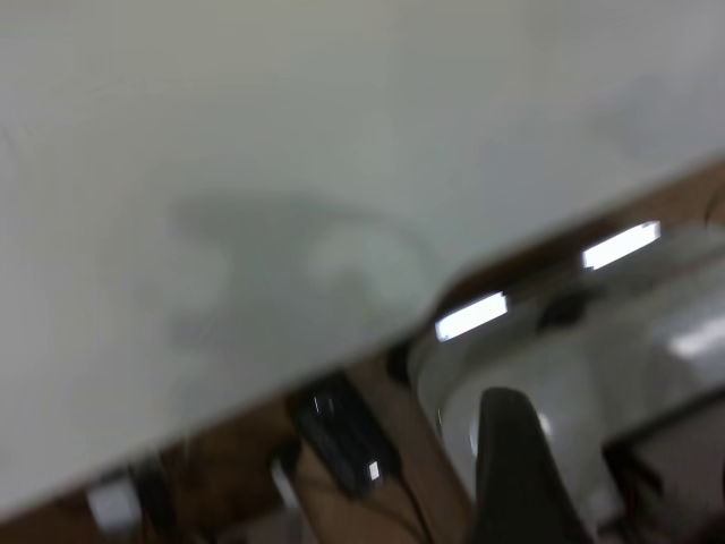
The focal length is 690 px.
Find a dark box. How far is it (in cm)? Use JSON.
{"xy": [346, 435], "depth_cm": 130.7}
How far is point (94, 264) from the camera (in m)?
0.456
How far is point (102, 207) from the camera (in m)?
0.453
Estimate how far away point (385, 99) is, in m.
0.465
